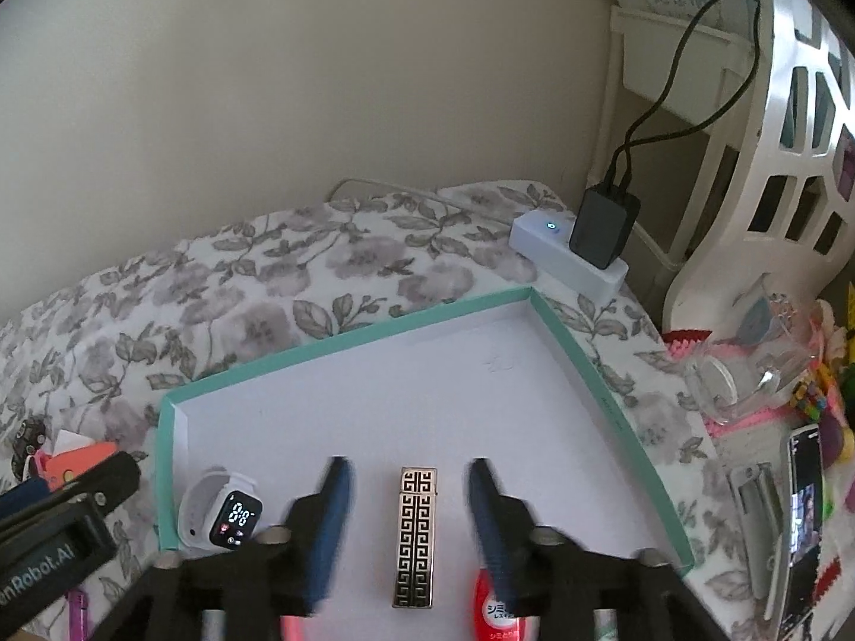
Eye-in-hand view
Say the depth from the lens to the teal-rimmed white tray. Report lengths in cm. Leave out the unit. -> 21.0
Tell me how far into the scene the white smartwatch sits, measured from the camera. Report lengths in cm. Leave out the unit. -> 17.2
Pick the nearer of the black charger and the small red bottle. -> small red bottle
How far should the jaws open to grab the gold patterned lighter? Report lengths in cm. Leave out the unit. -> 1.9
